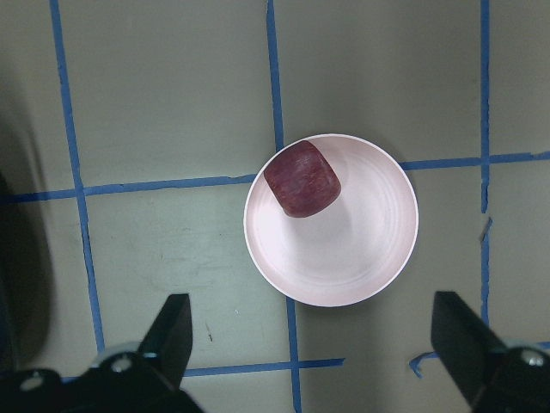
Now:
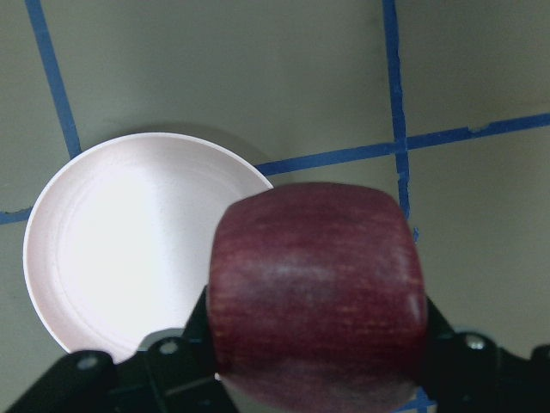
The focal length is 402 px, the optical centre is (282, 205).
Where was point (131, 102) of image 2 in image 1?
[319, 116]
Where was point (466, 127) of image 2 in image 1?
[529, 152]
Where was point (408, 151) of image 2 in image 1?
[489, 165]
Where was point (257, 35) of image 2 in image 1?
[402, 83]
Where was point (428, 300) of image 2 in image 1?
on the gripper
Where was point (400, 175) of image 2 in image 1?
[482, 180]
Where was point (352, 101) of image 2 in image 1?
[456, 129]
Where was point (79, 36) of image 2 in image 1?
[296, 74]
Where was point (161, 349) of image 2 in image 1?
on the gripper
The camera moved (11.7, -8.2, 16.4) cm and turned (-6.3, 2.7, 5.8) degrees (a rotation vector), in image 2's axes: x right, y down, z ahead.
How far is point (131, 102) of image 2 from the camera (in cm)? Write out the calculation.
Match in image 1: (319, 116)
Lens distortion: small
Without the rotation = (319, 116) rotated by (6.3, -2.7, -5.8) degrees = (289, 66)
Parallax in x = 289 - 131 = 158 px
Pixels from centre = 289 - 282 = 7 px
Depth = (focal length * move right - pixels from centre * move ahead) / parallax = (402 * 11.7 - 7 * 16.4) / 158 = (4703.4 - 114.8) / 158 = 4588.6 / 158 = 29.0 cm
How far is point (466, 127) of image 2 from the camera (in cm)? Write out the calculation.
Match in image 1: (529, 152)
Lens distortion: small
Without the rotation = (529, 152) rotated by (6.3, -2.7, -5.8) degrees = (500, 84)
Parallax in y = 84 - 127 = -43 px
Pixels from centre = 84 - 205 = -121 px
Depth = (focal length * move down - pixels from centre * move ahead) / parallax = (402 * (-8.2) - (-121) * 16.4) / (-43) = (-3296.4 - (-1984.4)) / (-43) = -1312 / (-43) = 30.5 cm
